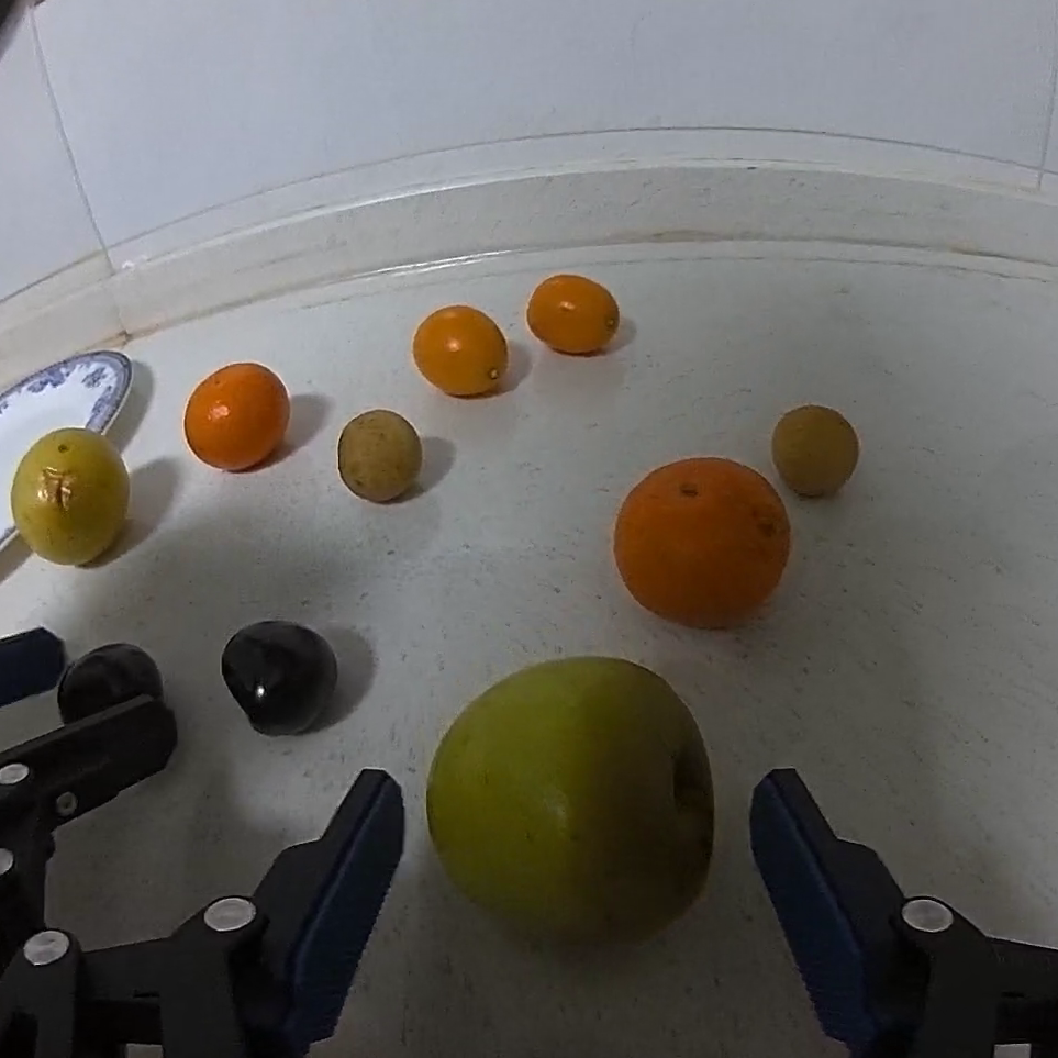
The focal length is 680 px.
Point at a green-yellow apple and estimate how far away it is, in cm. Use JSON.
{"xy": [569, 791], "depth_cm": 8.9}
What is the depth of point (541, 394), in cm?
23.3
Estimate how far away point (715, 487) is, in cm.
14.3
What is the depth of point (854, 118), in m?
0.28
